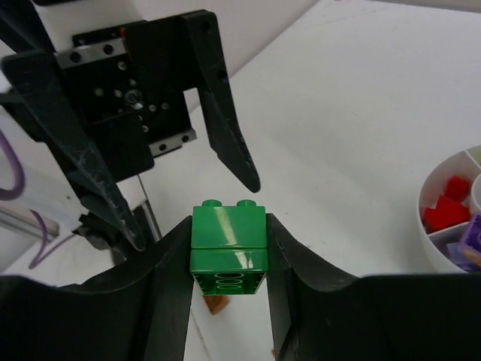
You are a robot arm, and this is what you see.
Q1. With a reach of 0.2 m from the fingertips, would the gripper be able to touch the red lego at column 458, row 187 without moving the arm?
A1. no

Q2. Relative to where the green lego at column 229, row 263 is, is the purple lego at column 470, row 244 farther from the lens or closer to it?
A2. farther

Q3. The gripper won't move. Which way, right or left in this image, does the purple lego at column 470, row 244 have to travel to get in line with it?
A3. left

Q4. Which is it in the photo: is the green lego at column 229, row 263 to the left or to the right of the purple lego at column 470, row 244?
A4. left

Q5. In the image, should the purple lego at column 470, row 244 move up or down to reach the red lego at column 458, row 187?
A5. up

Q6. Moving the red lego at column 458, row 187 toward the green lego at column 229, row 263: up or down, as seen in the picture?
A6. down

